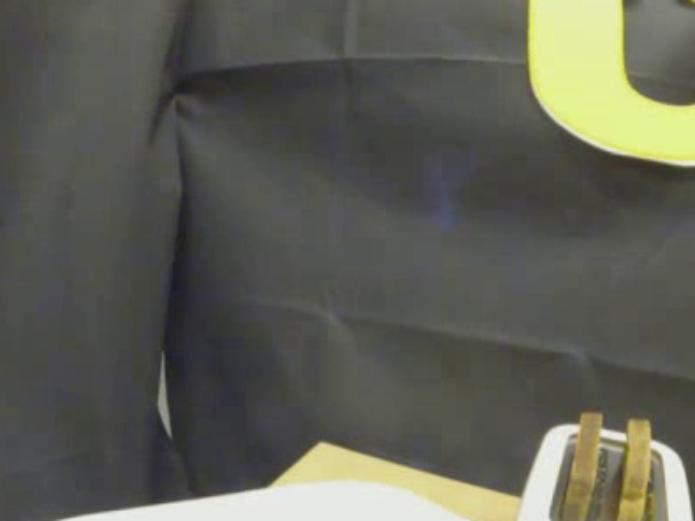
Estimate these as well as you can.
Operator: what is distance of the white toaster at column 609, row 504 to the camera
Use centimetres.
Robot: about 36.5 centimetres
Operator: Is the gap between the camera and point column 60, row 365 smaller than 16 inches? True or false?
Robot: false
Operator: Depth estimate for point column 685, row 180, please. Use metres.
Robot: about 0.579 metres
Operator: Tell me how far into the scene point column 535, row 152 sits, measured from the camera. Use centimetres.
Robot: about 65.3 centimetres
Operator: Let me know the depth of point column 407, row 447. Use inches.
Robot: about 30.2 inches
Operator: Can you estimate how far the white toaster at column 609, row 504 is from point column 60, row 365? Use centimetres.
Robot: about 69.4 centimetres
